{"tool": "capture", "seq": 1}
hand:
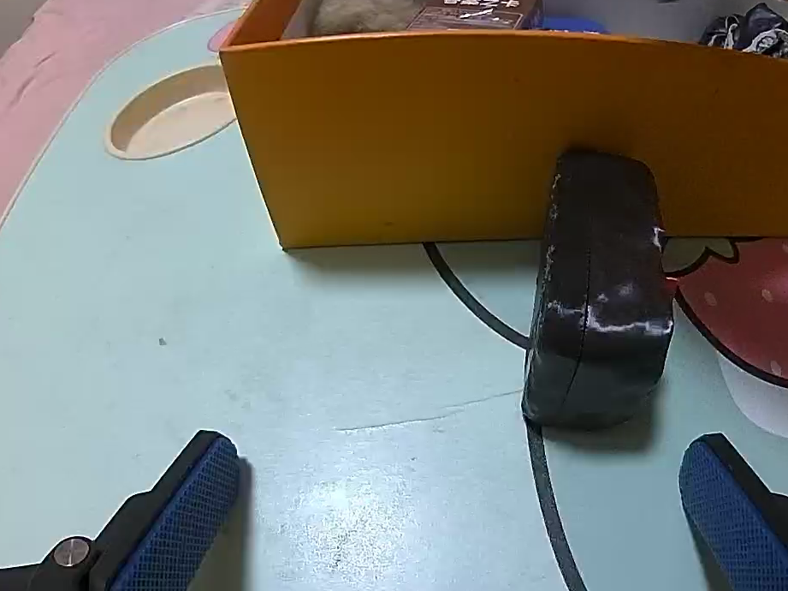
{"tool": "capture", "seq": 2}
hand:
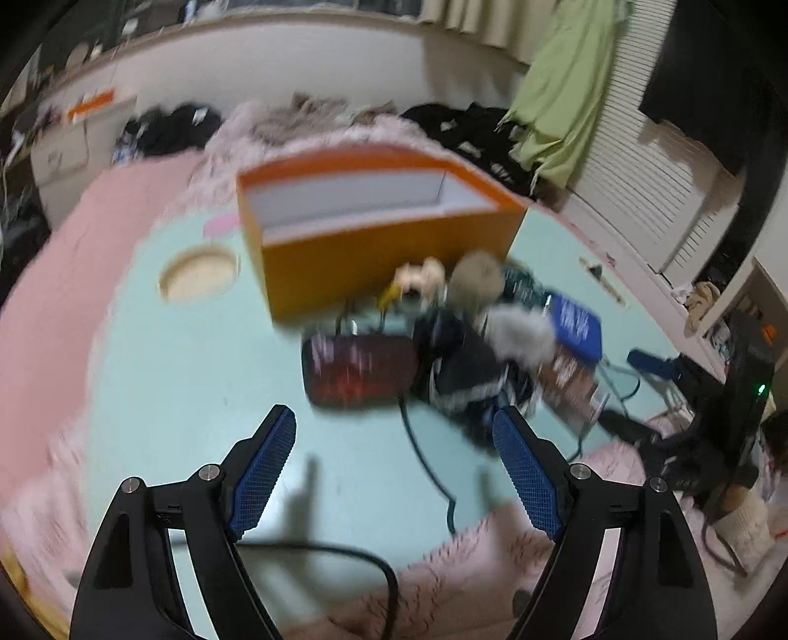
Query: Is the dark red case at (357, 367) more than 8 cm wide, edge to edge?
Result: No
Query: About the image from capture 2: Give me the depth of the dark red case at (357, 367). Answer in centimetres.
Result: 14.2 cm
